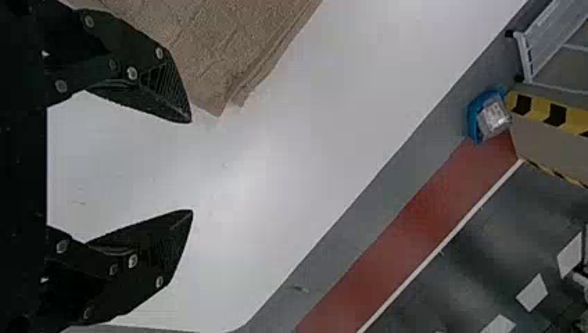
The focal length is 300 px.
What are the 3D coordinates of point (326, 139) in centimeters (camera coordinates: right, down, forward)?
(3.1, -2.8, 32.8)

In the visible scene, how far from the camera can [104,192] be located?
248 millimetres

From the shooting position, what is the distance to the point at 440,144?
6.112ft

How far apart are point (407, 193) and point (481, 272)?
2382 millimetres

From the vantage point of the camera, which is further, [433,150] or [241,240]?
[433,150]

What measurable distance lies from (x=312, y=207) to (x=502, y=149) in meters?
2.473

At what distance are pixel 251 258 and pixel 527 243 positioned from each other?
4.624 m

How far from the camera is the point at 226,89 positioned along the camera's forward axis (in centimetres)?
24.4

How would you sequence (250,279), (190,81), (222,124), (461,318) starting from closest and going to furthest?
(190,81) → (222,124) → (250,279) → (461,318)

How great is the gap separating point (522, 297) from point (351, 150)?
6383 mm

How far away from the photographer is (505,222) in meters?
3.090

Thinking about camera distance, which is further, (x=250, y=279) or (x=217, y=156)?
(x=250, y=279)

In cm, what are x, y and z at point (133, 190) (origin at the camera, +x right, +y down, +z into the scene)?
(-14.3, 2.2, 25.9)

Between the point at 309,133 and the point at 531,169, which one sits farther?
the point at 531,169

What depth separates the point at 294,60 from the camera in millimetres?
269

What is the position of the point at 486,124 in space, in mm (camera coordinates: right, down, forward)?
(1114, -244, 1776)

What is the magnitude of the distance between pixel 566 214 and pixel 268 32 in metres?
5.229

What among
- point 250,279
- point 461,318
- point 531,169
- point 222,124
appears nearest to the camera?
point 222,124

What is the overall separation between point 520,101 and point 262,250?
6.902 feet

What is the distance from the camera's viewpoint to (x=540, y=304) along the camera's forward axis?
609.6 centimetres

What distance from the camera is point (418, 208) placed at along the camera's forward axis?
2.145 m

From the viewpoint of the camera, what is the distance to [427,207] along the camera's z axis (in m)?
2.199

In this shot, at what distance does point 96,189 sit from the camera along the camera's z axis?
24.4 cm
